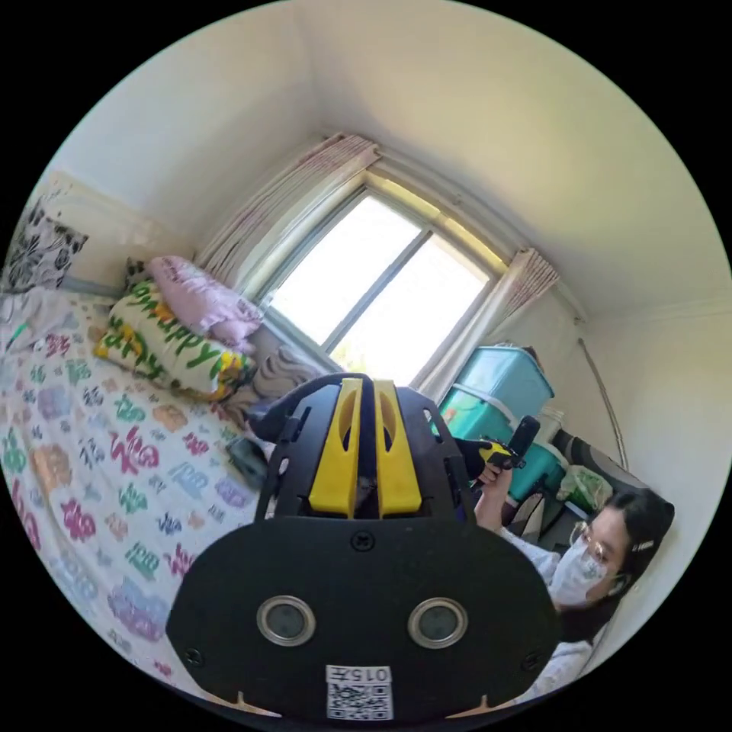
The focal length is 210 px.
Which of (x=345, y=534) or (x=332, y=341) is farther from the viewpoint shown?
(x=332, y=341)

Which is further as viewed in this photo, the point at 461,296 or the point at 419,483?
the point at 461,296

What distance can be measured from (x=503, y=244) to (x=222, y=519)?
7.892 feet

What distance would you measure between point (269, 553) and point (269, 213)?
189.5cm

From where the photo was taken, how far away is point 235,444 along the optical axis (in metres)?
0.850

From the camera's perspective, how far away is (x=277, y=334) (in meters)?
1.343

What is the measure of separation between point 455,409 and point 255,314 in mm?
1328

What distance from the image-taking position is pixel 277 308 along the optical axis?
1.593 m

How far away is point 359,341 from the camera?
164.9cm

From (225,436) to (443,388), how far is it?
48.95 inches

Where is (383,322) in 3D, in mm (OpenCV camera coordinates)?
(102, -397, 1640)

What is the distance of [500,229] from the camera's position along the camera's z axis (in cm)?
132.0

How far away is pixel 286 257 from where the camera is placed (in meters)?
1.556

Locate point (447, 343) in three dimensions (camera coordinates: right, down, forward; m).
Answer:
(0.589, -0.225, 1.563)

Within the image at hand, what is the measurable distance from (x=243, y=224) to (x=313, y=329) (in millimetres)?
1043

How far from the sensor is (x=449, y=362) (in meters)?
1.325

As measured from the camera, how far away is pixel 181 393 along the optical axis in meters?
0.865

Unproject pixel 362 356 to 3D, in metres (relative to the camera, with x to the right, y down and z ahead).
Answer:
(-0.058, -0.128, 1.655)

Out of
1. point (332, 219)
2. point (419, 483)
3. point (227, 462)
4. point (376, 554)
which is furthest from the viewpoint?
point (332, 219)

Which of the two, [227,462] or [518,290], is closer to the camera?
[227,462]

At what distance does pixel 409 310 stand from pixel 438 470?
1.672m

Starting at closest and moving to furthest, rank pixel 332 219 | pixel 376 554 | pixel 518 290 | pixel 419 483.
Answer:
pixel 376 554 → pixel 419 483 → pixel 518 290 → pixel 332 219

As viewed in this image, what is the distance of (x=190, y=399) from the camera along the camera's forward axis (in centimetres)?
89.0
